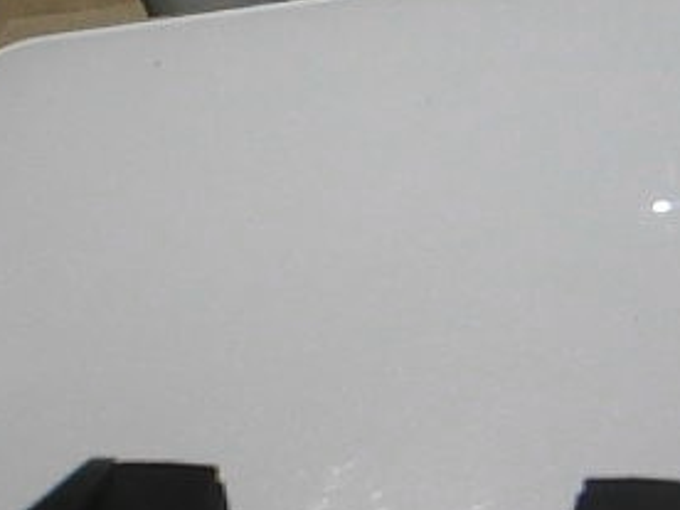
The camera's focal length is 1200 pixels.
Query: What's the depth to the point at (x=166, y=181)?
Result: 71.0 cm.
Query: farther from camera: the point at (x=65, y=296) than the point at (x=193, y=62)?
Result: No.
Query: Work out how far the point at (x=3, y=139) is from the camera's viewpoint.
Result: 78.4 cm.
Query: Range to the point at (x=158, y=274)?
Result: 64.1 cm.
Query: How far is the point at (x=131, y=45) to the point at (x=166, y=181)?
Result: 18.2 cm.
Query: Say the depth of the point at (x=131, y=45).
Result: 85.4 cm.
